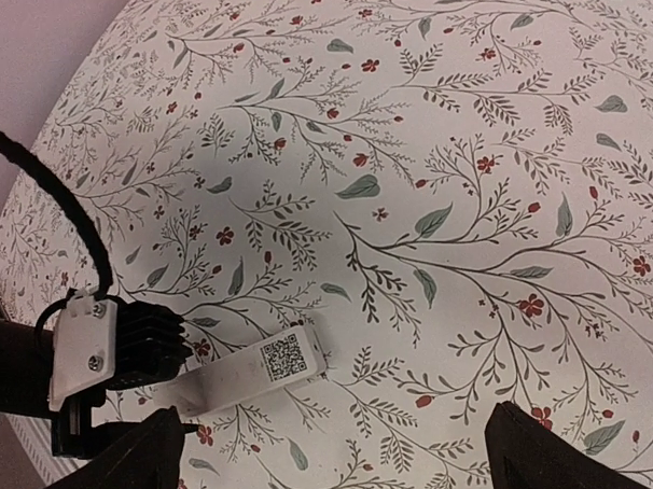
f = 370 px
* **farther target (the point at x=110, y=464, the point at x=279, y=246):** The point at x=279, y=246
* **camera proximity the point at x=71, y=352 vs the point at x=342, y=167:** The point at x=71, y=352
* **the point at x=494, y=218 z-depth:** 0.24 m
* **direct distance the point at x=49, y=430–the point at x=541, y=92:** 0.64 m
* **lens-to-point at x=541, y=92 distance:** 0.25 m
